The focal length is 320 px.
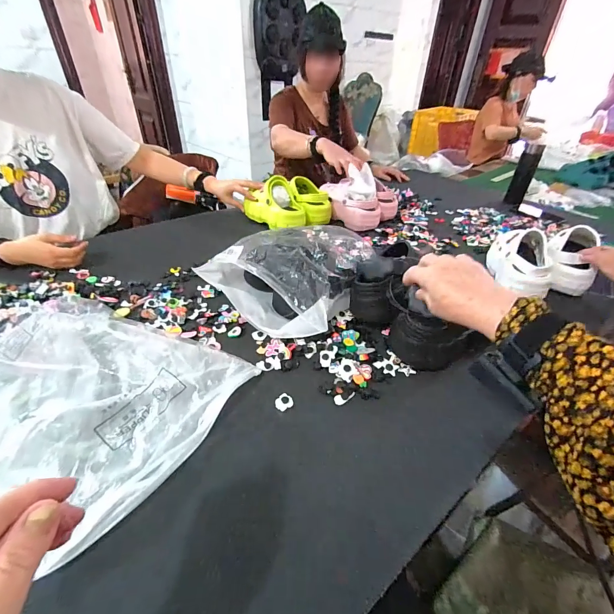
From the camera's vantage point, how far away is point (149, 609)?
0.289 meters

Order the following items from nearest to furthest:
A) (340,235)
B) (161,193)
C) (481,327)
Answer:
(481,327)
(340,235)
(161,193)

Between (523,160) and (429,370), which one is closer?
(429,370)

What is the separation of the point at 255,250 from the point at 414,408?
1.293 feet

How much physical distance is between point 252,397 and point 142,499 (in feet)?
0.581

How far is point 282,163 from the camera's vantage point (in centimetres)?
158.9

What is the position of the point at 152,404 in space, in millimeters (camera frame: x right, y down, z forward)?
(-220, 140, 460)

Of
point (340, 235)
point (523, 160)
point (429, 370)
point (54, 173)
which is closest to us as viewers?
point (429, 370)

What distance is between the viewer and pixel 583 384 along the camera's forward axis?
26.4 cm

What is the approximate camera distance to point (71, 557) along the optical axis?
311 mm

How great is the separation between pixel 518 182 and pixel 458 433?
1.251m

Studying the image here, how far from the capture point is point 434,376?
51.8cm

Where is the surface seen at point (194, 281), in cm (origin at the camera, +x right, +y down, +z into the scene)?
(-25.8, -5.9, 73.9)

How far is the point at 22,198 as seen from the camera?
82.7 cm

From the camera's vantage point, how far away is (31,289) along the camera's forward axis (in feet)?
2.184

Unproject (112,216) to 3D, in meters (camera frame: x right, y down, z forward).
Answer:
(-0.629, -0.292, 1.038)

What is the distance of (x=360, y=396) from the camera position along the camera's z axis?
491mm

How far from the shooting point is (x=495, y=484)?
1.150 m

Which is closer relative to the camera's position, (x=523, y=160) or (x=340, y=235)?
(x=340, y=235)

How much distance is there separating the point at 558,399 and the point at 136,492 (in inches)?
17.18

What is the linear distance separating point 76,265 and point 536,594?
1346 millimetres

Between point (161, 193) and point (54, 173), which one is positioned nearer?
point (54, 173)

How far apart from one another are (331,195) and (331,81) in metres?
0.713
